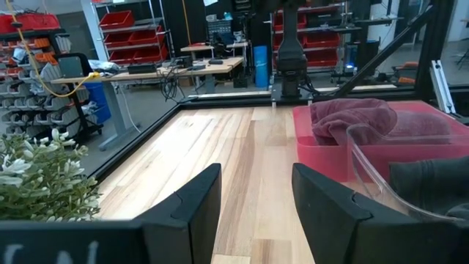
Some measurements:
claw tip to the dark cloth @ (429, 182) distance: 0.279 m
